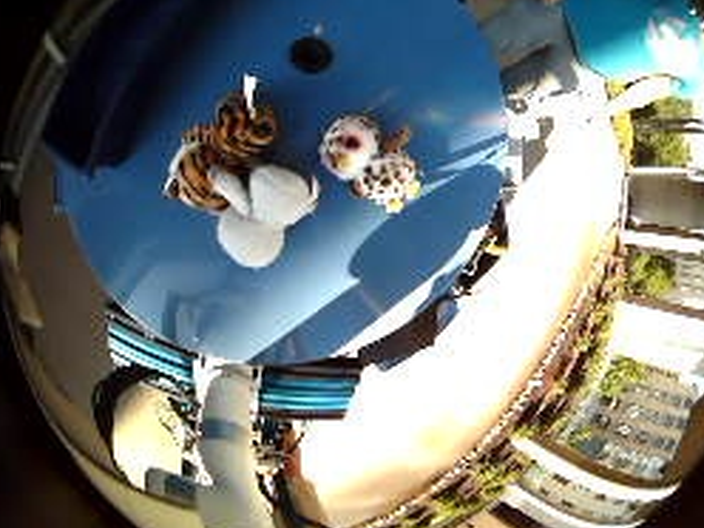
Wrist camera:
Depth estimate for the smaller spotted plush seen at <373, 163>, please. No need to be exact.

Approximately 26 cm.

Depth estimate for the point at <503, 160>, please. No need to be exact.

Approximately 43 cm.

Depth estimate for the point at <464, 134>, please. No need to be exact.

Approximately 37 cm.

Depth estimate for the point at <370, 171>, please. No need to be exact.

Approximately 27 cm.

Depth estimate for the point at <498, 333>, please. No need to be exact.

Approximately 187 cm.

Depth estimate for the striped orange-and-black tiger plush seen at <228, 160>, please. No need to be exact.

Approximately 22 cm.

